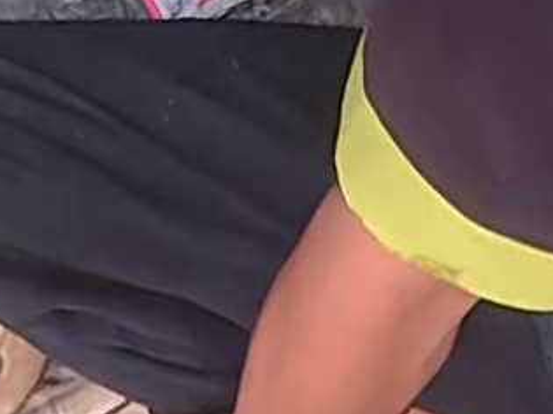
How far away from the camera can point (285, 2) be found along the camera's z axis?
827mm

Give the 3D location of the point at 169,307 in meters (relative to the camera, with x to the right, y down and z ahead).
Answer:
(-0.048, 0.045, 0.464)

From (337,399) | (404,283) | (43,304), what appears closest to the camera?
(404,283)

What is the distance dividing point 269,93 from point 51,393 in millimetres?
370

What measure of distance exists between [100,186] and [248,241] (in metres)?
0.07

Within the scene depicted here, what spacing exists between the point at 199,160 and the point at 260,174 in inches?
1.06

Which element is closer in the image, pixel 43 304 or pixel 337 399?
pixel 337 399

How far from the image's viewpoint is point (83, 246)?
44.6 cm

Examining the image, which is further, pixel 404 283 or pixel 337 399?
pixel 337 399

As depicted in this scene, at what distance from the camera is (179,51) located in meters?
0.46

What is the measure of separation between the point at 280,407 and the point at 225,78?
14.0 cm

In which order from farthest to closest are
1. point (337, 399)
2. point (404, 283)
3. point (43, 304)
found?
point (43, 304)
point (337, 399)
point (404, 283)

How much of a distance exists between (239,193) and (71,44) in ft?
0.32

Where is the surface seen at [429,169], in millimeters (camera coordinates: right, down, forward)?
(45, -11, 305)

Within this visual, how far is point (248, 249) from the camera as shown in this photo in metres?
0.45

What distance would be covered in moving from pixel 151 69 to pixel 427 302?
15.9cm

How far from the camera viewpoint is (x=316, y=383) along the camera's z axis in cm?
39.9

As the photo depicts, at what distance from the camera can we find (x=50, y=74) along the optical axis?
0.44m

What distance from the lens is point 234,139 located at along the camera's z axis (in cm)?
44.5

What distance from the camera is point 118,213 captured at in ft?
1.46

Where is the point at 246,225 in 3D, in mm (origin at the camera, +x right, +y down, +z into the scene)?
(-13, 8, 449)

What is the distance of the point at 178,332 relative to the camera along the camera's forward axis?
483 mm
